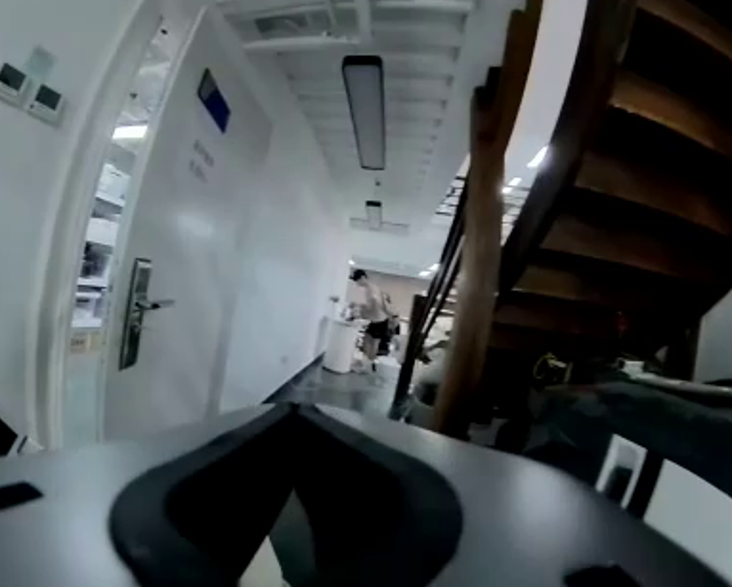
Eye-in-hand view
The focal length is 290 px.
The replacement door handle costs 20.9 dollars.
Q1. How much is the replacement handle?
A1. 20.9 dollars

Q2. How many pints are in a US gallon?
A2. 8 pints

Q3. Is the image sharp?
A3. No, it looks rather soft and blurry, especially in the distance.

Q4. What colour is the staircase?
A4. Dark brown

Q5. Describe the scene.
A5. This is a wide-angle indoor view down a corridor with white walls and ceiling lights. A door stands open on the left, and a dark wooden staircase rises on the right. A person stands near a white counter-like object at the far end, and part of the gripper fills the bottom of the view.

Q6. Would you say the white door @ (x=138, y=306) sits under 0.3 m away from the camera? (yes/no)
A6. No

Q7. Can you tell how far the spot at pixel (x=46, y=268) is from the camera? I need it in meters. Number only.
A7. 0.45

